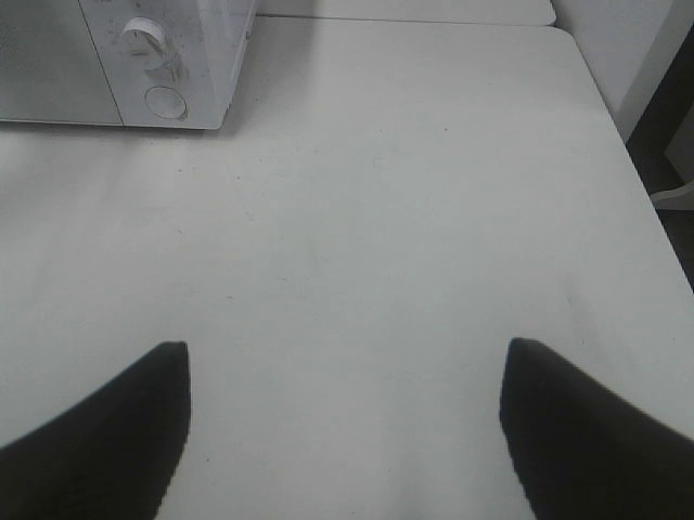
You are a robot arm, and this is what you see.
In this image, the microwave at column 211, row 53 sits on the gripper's left.
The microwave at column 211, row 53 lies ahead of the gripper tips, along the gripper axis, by 396 millimeters.
